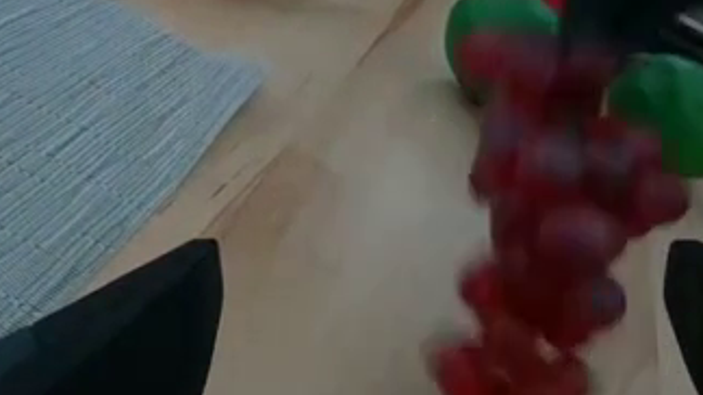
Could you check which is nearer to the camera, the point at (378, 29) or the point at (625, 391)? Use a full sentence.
Comparing the point at (378, 29) and the point at (625, 391), the smaller distance from the camera belongs to the point at (625, 391).
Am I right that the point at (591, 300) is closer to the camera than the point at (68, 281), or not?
Yes.
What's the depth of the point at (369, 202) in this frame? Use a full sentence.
The distance between the lens and the point at (369, 202) is 30.4 cm.
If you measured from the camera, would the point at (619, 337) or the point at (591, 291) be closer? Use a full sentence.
From the camera's viewpoint, the closer of the point at (619, 337) and the point at (591, 291) is the point at (591, 291).
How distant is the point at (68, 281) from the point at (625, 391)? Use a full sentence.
The point at (625, 391) and the point at (68, 281) are 21.4 cm apart.
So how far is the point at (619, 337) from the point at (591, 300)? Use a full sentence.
The direct distance between the point at (619, 337) and the point at (591, 300) works out to 13.4 cm.
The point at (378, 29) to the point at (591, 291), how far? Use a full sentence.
The actual distance between the point at (378, 29) and the point at (591, 291) is close to 27.8 cm.
